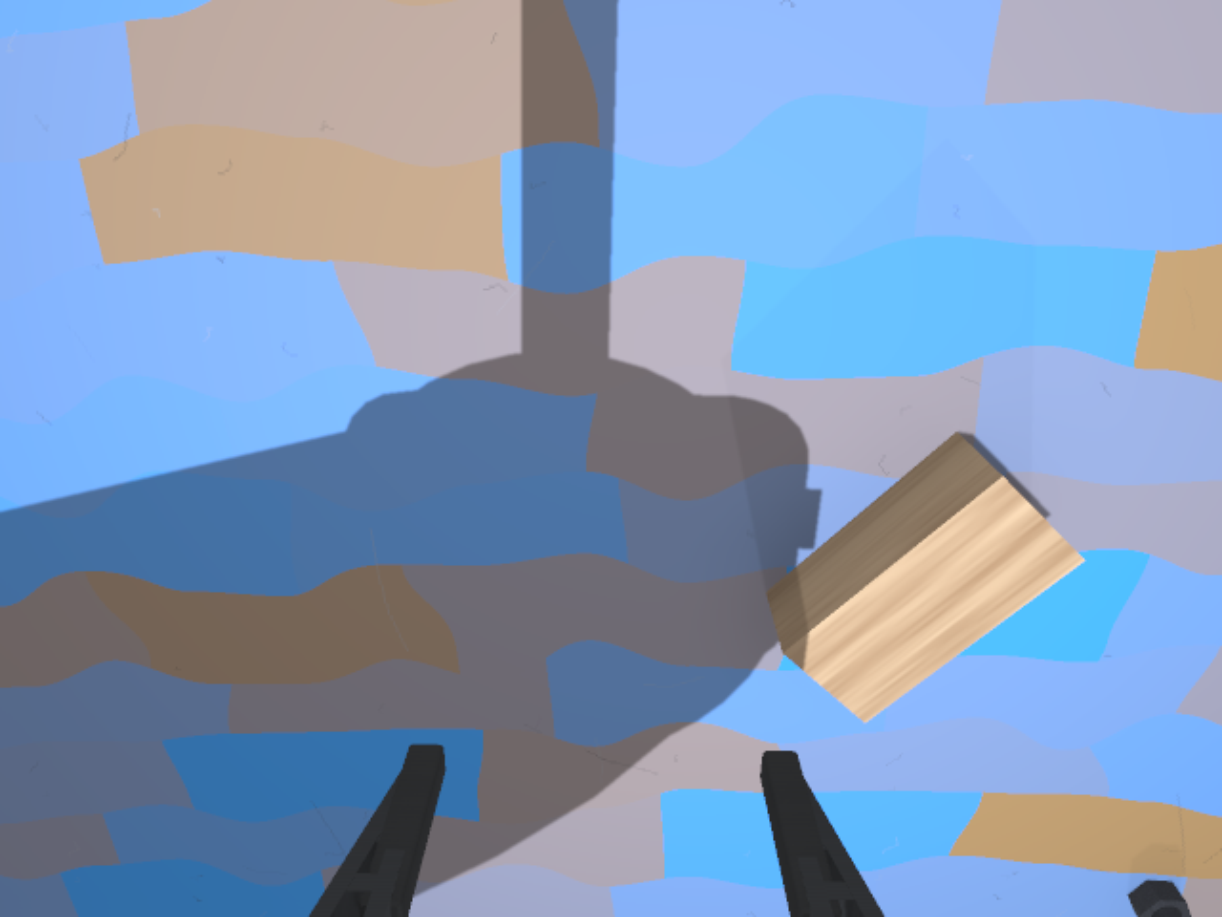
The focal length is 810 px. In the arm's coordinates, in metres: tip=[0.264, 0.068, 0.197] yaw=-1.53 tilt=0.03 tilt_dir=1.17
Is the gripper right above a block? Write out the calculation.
Block: at (915, 579)
Where the gripper would land: (618, 465)
Offset right in the picture ≈ 0.095 m
Offset up in the picture ≈ -0.020 m
Picture right, in the arm's axes = (cos(yaw), sin(yaw)) = (cos(-1.53), sin(-1.53)) = (0.041, -0.999)
Picture up, in the arm's axes = (-sin(yaw), cos(yaw)) = (0.999, 0.041)
Move = offset right × picture right + offset up × picture up = 0.095 × (0.041, -0.999) + (-0.020) × (0.999, 0.041) = (-0.016, -0.096) m
Target = tip + move = (0.264, 0.068) + (-0.016, -0.096) = (0.248, -0.028) m
Distance to move = √((-0.016)² + (-0.096)²) = 0.097 m
Lined up (within 0.02 m)? 0.097 ≥ 0.02, so no
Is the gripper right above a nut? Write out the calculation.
Nut: at (1158, 900)
Where the gripper would land: (618, 465)
Offset right in the picture ≈ 0.235 m
Offset up in the picture ≈ -0.190 m
Picture right, in the arm's axes = (cos(yaw), sin(yaw)) = (cos(-1.53), sin(-1.53)) = (0.041, -0.999)
Picture up, in the arm's axes = (-sin(yaw), cos(yaw)) = (0.999, 0.041)
Move = offset right × picture right + offset up × picture up = 0.235 × (0.041, -0.999) + (-0.190) × (0.999, 0.041) = (-0.180, -0.243) m
Target = tip + move = (0.264, 0.068) + (-0.180, -0.243) = (0.084, -0.175) m
Distance to move = √((-0.180)² + (-0.243)²) = 0.302 m
Lined up (within 0.02 m)? 0.302 ≥ 0.02, so no
